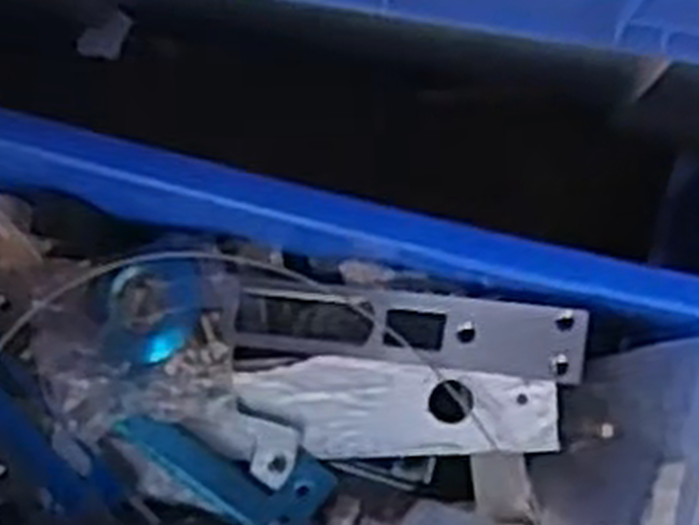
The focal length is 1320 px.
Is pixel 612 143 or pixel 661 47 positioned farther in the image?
pixel 612 143

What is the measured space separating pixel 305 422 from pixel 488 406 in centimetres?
7.6

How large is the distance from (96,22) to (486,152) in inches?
8.43

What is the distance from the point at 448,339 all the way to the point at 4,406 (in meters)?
0.20

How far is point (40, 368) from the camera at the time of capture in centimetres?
55.6

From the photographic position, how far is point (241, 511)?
1.741 feet

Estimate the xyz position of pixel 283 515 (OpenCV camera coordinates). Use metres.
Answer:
(-0.027, 0.102, 0.527)

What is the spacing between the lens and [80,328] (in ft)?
1.83

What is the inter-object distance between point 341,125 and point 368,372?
219 millimetres

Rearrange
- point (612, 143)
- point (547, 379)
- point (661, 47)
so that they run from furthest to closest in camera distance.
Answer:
point (612, 143) → point (547, 379) → point (661, 47)

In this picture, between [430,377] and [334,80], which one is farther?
[334,80]

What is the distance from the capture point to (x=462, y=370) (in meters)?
0.52

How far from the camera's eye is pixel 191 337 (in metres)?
0.54

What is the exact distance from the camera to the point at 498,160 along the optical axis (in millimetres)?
715

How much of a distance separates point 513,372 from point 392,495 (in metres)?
0.07

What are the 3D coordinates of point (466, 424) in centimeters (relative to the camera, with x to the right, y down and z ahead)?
(4.6, 6.4, 51.5)

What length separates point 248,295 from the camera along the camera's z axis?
0.56 m

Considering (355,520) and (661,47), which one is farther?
(355,520)

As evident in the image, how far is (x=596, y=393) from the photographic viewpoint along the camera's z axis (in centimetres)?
53.5

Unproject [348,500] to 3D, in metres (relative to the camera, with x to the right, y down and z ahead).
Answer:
(0.000, 0.095, 0.520)

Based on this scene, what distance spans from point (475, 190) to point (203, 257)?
22.3 centimetres

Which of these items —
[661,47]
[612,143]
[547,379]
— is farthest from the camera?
[612,143]

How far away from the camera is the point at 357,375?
533mm
